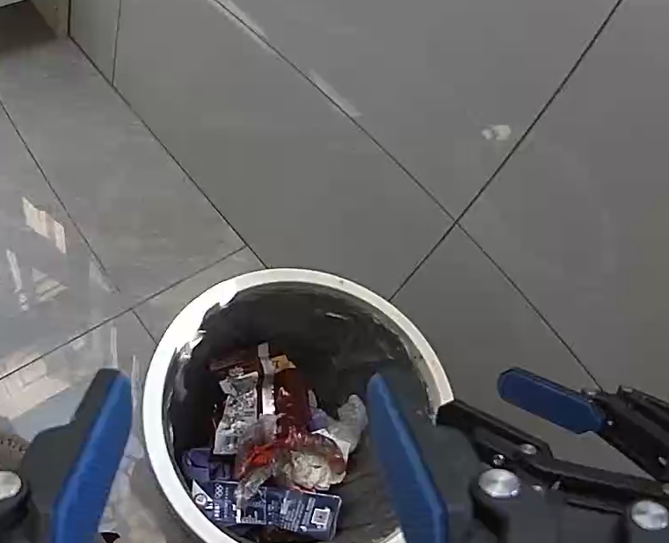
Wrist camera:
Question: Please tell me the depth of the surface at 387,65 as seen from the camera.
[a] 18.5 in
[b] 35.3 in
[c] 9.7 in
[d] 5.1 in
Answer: [a]

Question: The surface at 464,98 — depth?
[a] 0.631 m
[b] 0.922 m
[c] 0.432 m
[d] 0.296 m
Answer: [c]

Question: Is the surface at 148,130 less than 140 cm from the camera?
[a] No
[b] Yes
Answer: [b]

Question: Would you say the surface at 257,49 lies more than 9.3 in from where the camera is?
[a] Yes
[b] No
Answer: [a]

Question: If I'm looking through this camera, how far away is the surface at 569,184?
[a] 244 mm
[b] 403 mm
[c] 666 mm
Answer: [b]

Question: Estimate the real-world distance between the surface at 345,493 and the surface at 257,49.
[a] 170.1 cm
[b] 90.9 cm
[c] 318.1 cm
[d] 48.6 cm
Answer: [d]

